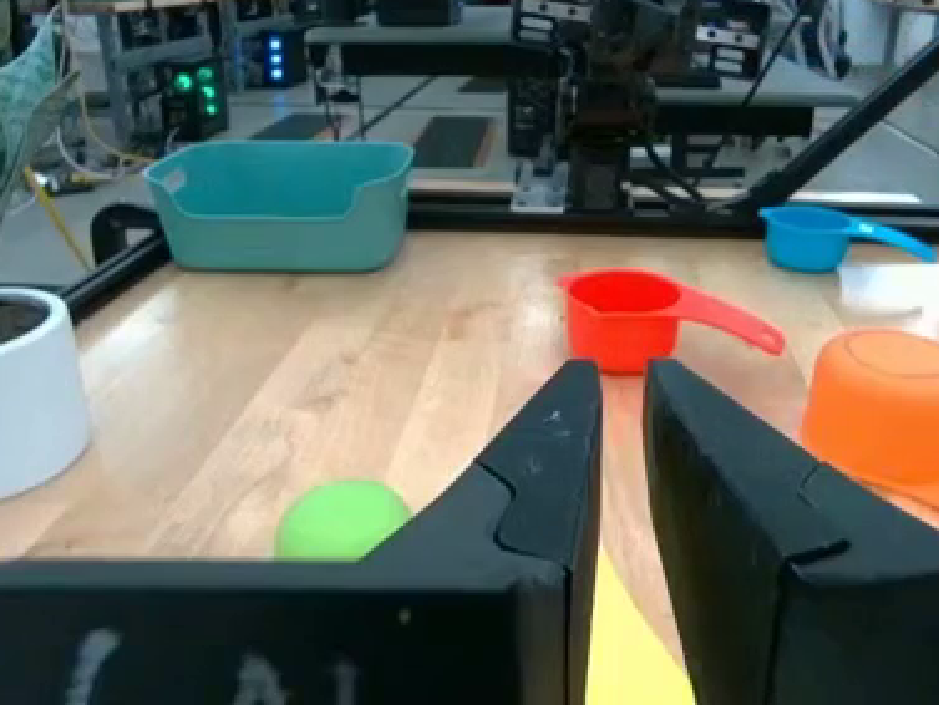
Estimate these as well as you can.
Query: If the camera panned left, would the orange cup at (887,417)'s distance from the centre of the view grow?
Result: yes
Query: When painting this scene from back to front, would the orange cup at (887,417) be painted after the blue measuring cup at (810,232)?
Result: yes
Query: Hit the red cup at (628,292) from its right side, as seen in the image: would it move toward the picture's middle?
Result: yes
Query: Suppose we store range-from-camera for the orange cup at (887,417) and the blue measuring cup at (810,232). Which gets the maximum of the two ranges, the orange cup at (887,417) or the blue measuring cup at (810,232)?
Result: the blue measuring cup
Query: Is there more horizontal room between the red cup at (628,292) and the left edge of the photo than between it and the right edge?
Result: yes
